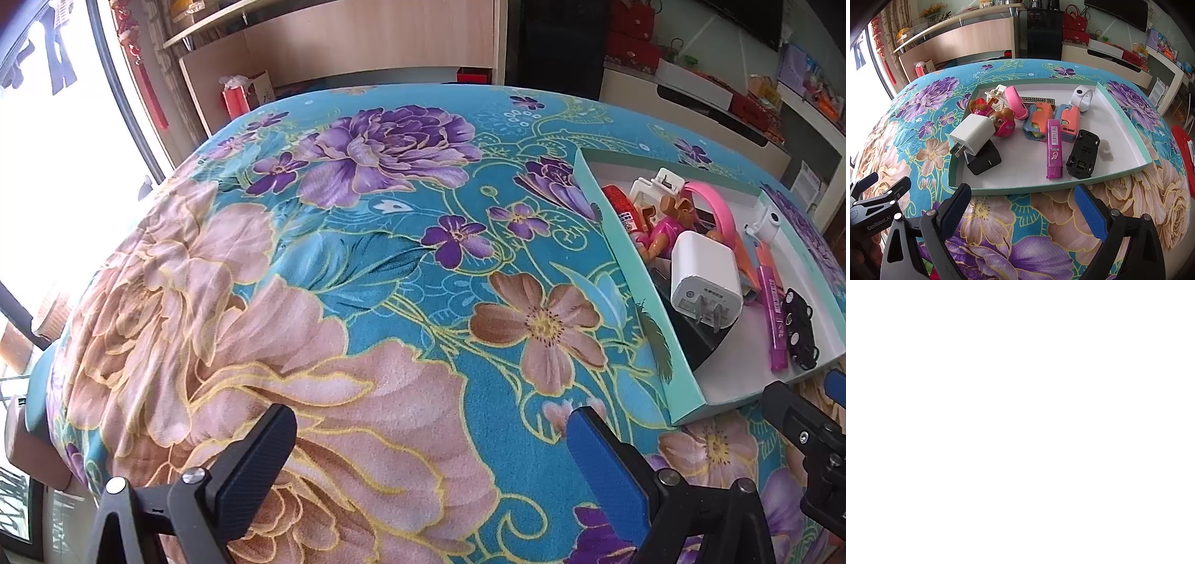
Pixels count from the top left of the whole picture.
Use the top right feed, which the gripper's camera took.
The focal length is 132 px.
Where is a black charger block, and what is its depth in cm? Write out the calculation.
Location: (984, 160)
Edges: (967, 167), (997, 150)
Apparent size = √((997 - 967)² + (167 - 150)²) = 34 px
Actual size ≈ 4.3 cm
Depth = focal length × actual size / apparent size = 132 × 4.3 / 34 = 16.7 cm
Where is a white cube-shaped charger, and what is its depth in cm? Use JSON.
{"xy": [972, 134], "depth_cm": 13.8}
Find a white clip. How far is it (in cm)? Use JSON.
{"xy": [996, 92], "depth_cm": 20.9}
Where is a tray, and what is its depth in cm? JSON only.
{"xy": [1000, 190], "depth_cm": 13.5}
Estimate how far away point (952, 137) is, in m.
0.143
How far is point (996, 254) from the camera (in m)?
0.112
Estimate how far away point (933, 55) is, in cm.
109.9
